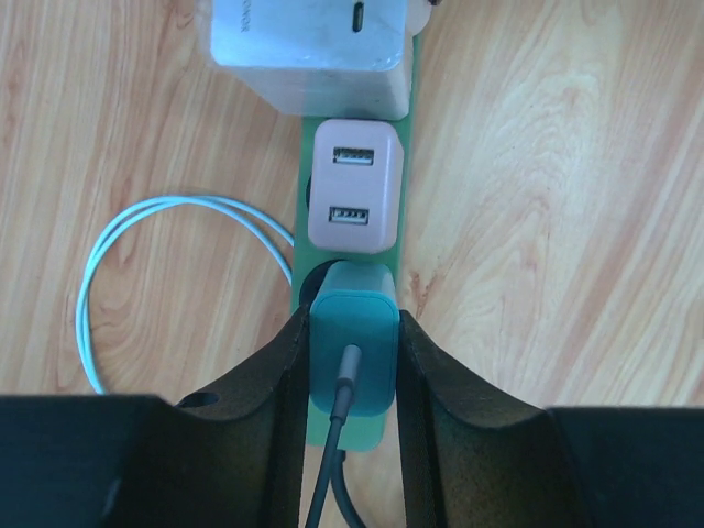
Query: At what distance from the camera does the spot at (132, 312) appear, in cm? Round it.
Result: ~23 centimetres
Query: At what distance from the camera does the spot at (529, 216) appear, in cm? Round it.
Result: ~20 centimetres
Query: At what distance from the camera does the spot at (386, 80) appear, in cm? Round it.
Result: ~12 centimetres
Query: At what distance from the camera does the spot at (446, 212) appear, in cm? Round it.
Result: ~20 centimetres
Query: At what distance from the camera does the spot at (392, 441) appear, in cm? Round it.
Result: ~22 centimetres
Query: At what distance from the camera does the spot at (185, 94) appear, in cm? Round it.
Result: ~21 centimetres
